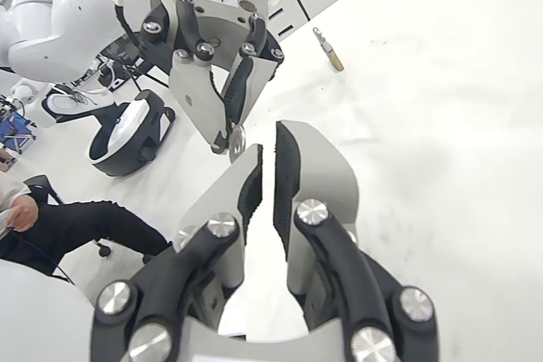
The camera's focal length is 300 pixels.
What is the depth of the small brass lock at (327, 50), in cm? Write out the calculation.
Actual span ≈ 7.5 cm
Opposite edges: (314, 27), (340, 71)
Span in pixels = √((340 - 314)² + (71 - 27)²) = 51 px
Distance from the camera = focal length × actual span / span in pixels = 300 × 7.5 / 51 = 44.1 cm
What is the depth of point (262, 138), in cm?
42.3
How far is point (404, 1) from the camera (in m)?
0.436
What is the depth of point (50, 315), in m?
0.308
